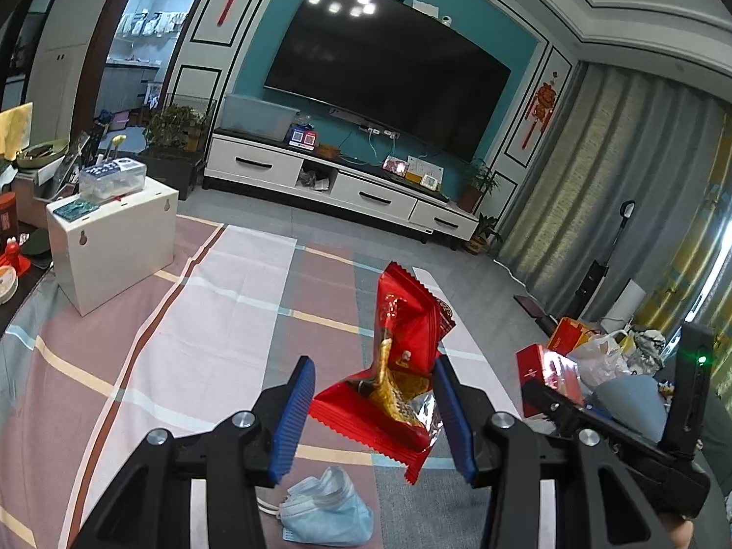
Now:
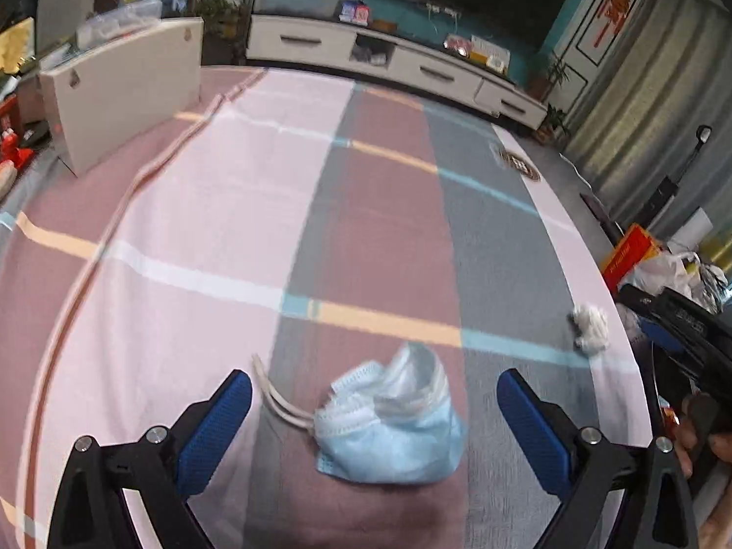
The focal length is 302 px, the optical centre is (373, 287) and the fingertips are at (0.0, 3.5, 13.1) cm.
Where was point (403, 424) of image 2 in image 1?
[330, 510]
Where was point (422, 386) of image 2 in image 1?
[339, 489]
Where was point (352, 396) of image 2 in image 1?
[300, 495]
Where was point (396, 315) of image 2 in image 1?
[325, 448]
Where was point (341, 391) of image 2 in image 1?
[294, 493]
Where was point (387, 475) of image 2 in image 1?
[324, 538]
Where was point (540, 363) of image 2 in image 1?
[438, 470]
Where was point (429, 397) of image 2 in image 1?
[341, 494]
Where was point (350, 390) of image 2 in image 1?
[299, 492]
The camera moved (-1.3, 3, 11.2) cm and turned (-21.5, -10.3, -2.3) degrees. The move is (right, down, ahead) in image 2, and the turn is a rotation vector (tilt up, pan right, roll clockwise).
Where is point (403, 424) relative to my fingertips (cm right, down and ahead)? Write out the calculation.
Same point in image 1: (330, 510)
Lens distortion: too large to triangulate
Estimated depth ≈ 12.1 cm
Right of the camera ≈ 1.3 cm
Down from the camera ≈ 6.0 cm
From the fingertips = (right, down, depth) − fingertips = (1.3, 6.0, 12.1) − (0.0, 3.5, 13.1) = (1.3, 2.5, -1.0) cm
Between the fingers? no
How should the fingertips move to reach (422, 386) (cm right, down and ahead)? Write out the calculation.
Same point in image 1: (339, 489)
Lens distortion: too large to triangulate
Estimated depth ≈ 12.9 cm
Right of the camera ≈ 2.2 cm
Down from the camera ≈ 4.4 cm
From the fingertips = (right, down, depth) − fingertips = (2.2, 4.4, 12.9) − (0.0, 3.5, 13.1) = (2.2, 0.9, -0.2) cm
Between the fingers? maybe
